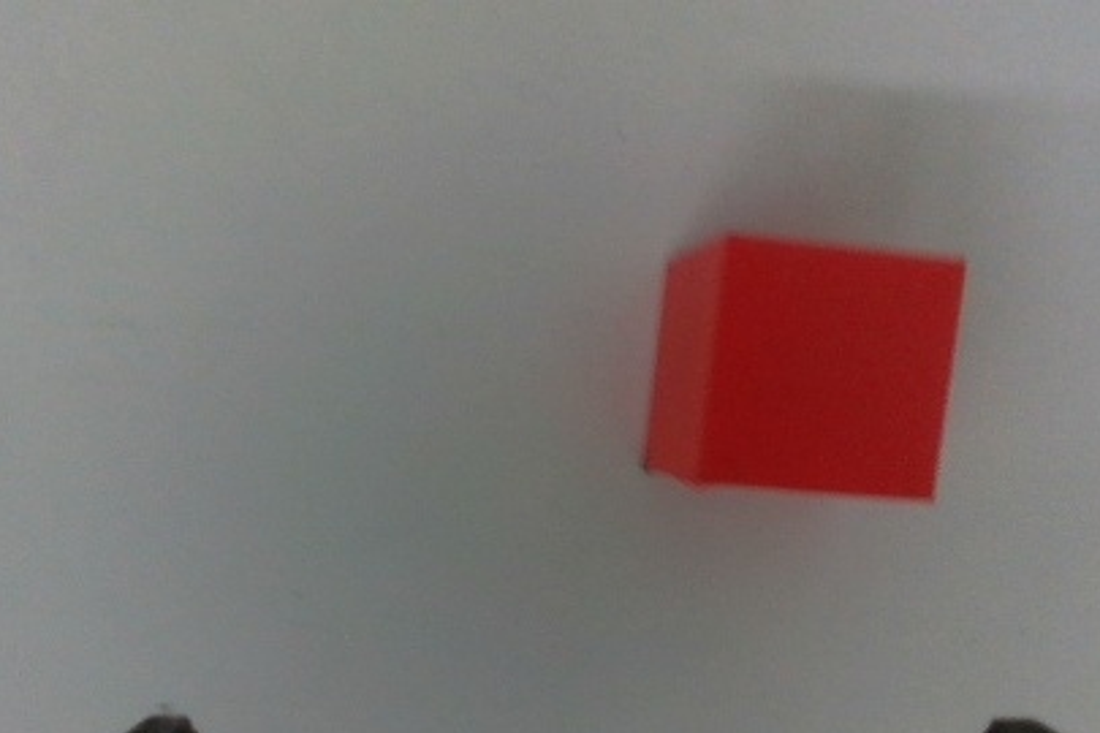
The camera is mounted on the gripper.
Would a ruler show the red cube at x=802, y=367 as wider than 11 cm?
no

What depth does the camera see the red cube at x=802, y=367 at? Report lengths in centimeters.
24.0

